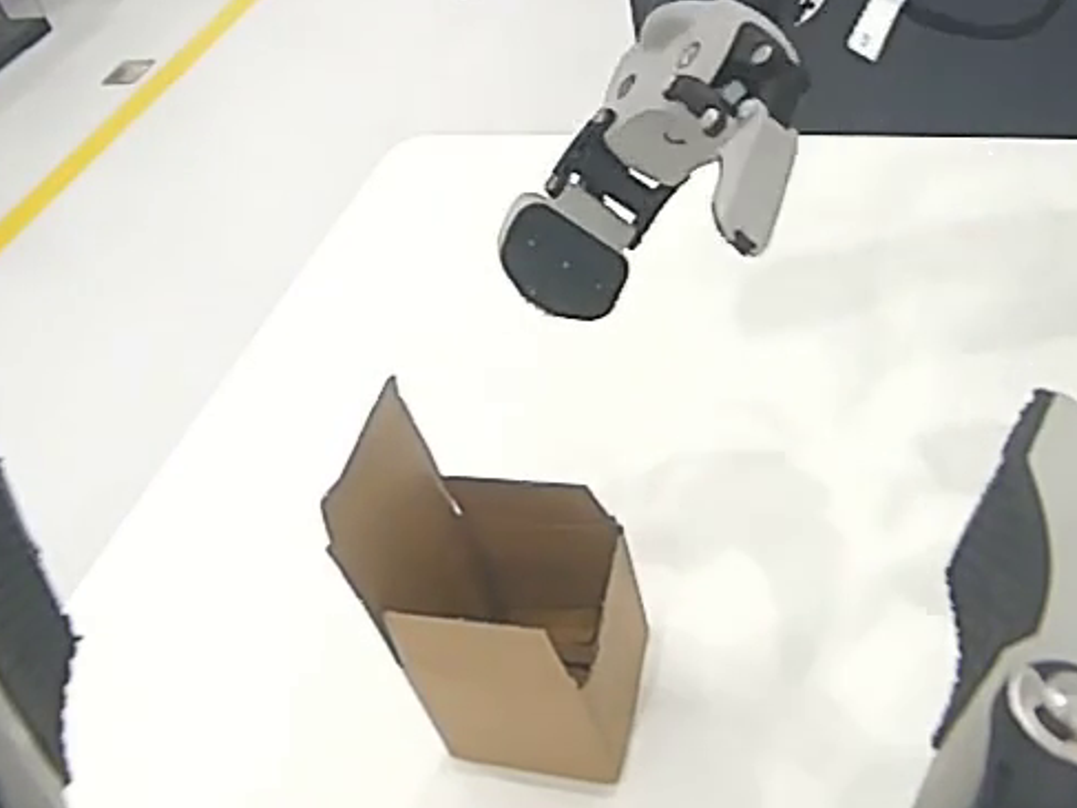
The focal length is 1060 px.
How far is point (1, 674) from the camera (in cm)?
8.7
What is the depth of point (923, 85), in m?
1.309
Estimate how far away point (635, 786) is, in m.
0.463
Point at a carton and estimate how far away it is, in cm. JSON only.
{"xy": [496, 587], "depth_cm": 50.8}
